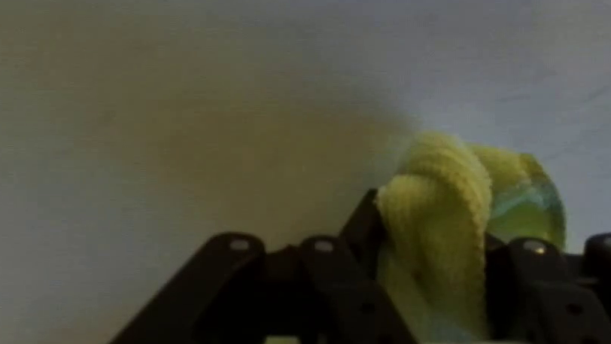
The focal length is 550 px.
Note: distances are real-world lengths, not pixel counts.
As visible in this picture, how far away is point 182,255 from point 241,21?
0.090 m

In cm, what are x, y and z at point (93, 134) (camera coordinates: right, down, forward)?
(-7.4, -1.3, 19.0)

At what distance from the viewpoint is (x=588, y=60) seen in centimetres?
18.2

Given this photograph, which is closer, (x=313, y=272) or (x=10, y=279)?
(x=313, y=272)

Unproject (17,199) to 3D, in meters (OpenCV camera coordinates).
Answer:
(-0.105, 0.010, 0.200)

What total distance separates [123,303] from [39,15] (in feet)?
0.367

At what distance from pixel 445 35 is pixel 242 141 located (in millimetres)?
77

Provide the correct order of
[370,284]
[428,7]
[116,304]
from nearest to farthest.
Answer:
[370,284], [428,7], [116,304]

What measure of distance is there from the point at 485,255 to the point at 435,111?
0.237 ft

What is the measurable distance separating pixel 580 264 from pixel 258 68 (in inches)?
4.36

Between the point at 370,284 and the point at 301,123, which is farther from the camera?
the point at 301,123

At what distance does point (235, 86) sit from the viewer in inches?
7.26

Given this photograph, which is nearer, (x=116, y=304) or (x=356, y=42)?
(x=356, y=42)

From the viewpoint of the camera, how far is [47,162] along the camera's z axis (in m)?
0.194

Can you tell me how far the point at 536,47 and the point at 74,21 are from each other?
0.493ft

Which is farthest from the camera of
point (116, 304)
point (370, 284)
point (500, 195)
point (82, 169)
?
point (116, 304)

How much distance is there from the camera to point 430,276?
140 mm

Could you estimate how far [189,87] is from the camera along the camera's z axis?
184 millimetres

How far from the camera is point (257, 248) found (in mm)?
123

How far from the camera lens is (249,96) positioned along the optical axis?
0.609ft

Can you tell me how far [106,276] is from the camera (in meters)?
0.213

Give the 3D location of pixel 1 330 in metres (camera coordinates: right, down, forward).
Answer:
(-0.122, 0.063, 0.222)

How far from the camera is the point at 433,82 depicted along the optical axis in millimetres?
184
